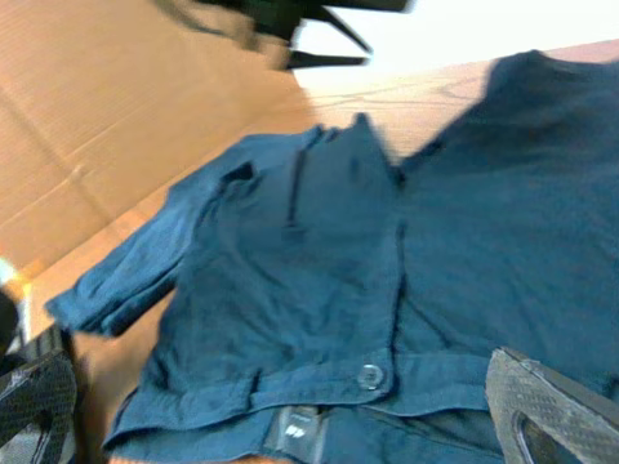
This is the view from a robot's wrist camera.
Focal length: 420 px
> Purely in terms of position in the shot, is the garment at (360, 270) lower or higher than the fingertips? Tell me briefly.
The garment at (360, 270) is higher in the shot.
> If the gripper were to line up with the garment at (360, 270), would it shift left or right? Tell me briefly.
Should be right.
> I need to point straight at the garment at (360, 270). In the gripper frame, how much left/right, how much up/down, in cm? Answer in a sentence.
You'd move 7 centimeters right and 11 centimeters down.
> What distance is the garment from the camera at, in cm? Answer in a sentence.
It's roughly 36 centimeters from the lens.
